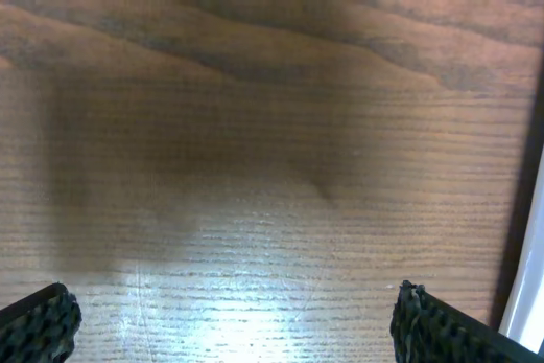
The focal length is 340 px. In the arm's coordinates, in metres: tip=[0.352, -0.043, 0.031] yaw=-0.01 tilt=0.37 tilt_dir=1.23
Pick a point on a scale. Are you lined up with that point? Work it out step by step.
Scale: at (536, 319)
Going straight down, the gripper lands at: (222, 261)
Offset right in the picture: about 0.123 m
Offset up in the picture: about -0.021 m
Picture right, in the arm's axes = (cos(yaw), sin(yaw)) = (cos(-0.01), sin(-0.01)) = (1.000, -0.010)
Picture up, in the arm's axes = (-sin(yaw), cos(yaw)) = (0.010, 1.000)
Move = offset right * picture right + offset up * picture up = 0.123 * (1.000, -0.010) + (-0.021) * (0.010, 1.000) = (0.123, -0.022) m
Goal = tip + move = (0.352, -0.043) + (0.123, -0.022) = (0.475, -0.065) m
Distance to move = sqrt(0.123^2 + (-0.022)^2) = 0.125 m
Lined up (within 0.02 m)? 0.125 >= 0.02, so no
